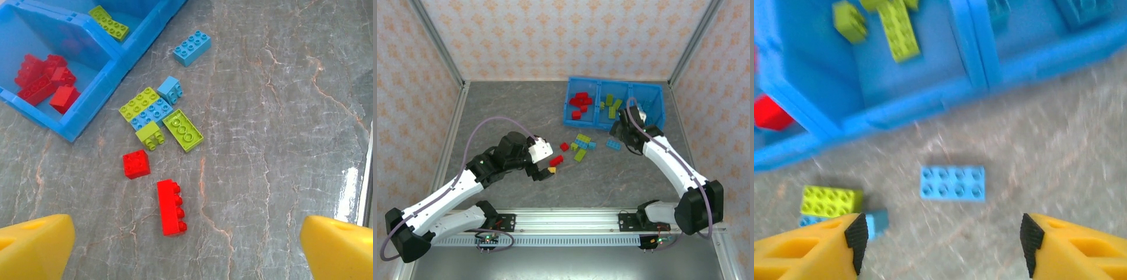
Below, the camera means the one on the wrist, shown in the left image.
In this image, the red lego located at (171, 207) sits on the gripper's left.
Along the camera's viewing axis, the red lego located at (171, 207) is 27.0 centimeters out.
